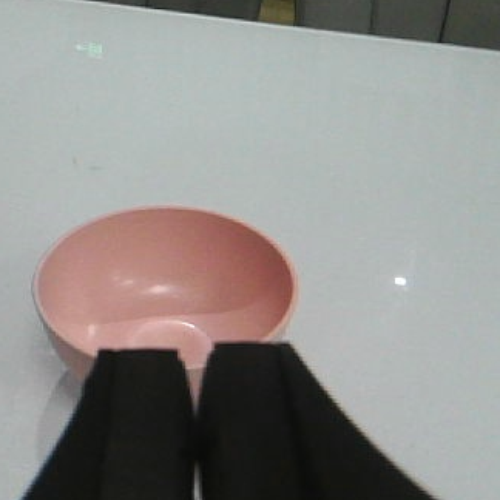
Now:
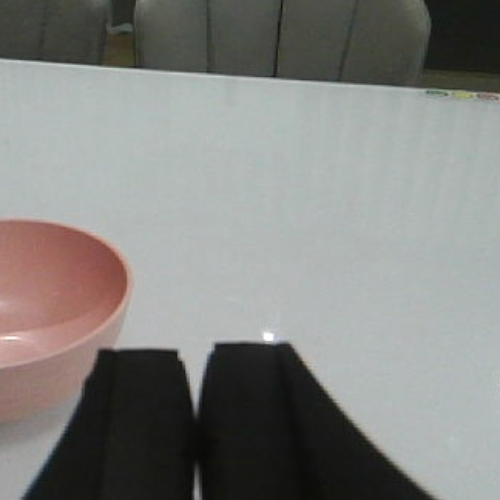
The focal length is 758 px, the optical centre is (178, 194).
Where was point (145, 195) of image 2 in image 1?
[304, 175]
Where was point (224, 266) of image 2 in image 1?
[382, 262]
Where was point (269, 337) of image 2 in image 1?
[425, 347]
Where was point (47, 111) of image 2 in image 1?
[208, 73]
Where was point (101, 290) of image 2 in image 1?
[265, 282]
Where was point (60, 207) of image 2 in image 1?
[220, 182]
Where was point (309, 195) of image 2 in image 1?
[476, 187]
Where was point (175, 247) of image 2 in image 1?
[332, 237]
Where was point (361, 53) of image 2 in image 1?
out of view
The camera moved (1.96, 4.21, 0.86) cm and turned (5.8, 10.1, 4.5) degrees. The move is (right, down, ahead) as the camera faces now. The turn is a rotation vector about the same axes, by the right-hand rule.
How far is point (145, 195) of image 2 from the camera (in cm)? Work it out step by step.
Same point in image 1: (304, 175)
Lens distortion: small
Corrected for the turn = (304, 175) rotated by (-5.8, -10.1, -4.5) degrees = (171, 247)
Disparity in y = 247 - 195 = 52 px
Pixels from centre = 247 - 194 = 53 px
Depth = (focal length · move down - pixels from centre · move ahead) / disparity = (758 · 4.21 - 53 · 0.86) / 52 = (3191.18 - 45.58) / 52 = 3145.6 / 52 = 60.5 cm
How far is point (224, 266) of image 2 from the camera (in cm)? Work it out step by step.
Same point in image 1: (382, 262)
Lens distortion: small
Corrected for the turn = (382, 262) rotated by (-5.8, -10.1, -4.5) degrees = (253, 326)
Disparity in y = 326 - 266 = 60 px
Pixels from centre = 326 - 194 = 132 px
Depth = (focal length · move down - pixels from centre · move ahead) / disparity = (758 · 4.21 - 132 · 0.86) / 60 = (3191.18 - 113.52) / 60 = 3077.66 / 60 = 51.3 cm
